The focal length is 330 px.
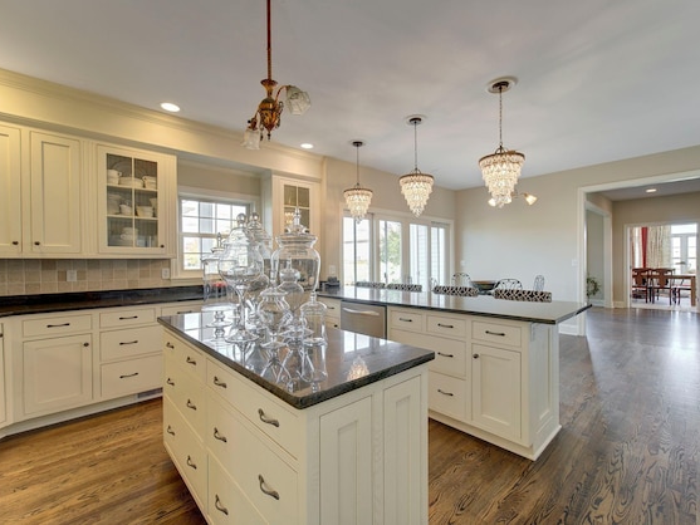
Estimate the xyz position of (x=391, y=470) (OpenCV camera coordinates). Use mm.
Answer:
(153, 753, 1193)

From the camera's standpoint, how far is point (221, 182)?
4179mm

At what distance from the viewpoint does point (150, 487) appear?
76.4 inches

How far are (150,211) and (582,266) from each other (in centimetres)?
613

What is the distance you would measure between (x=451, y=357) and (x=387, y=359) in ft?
4.49

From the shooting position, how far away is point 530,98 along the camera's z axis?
9.80 ft

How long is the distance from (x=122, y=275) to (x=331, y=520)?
11.1ft

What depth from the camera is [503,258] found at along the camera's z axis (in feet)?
21.1

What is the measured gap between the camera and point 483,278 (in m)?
6.76

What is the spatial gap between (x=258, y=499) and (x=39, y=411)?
261 cm

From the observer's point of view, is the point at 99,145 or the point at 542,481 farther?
the point at 99,145

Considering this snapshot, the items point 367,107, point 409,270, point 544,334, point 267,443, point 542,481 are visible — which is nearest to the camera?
point 267,443

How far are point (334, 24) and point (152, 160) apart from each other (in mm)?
2342

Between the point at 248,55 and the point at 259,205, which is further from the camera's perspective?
the point at 259,205

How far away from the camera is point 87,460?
223 centimetres

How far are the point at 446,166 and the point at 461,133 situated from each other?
1.44 m

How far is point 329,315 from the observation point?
348cm

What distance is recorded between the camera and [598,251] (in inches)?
330

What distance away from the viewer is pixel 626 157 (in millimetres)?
4764

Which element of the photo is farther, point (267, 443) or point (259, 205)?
point (259, 205)

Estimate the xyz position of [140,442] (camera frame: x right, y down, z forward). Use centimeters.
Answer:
(-150, 130, 243)

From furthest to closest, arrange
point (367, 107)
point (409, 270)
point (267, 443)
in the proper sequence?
1. point (409, 270)
2. point (367, 107)
3. point (267, 443)

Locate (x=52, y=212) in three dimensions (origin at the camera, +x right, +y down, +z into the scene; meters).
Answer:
(-2.49, -0.42, 2.87)
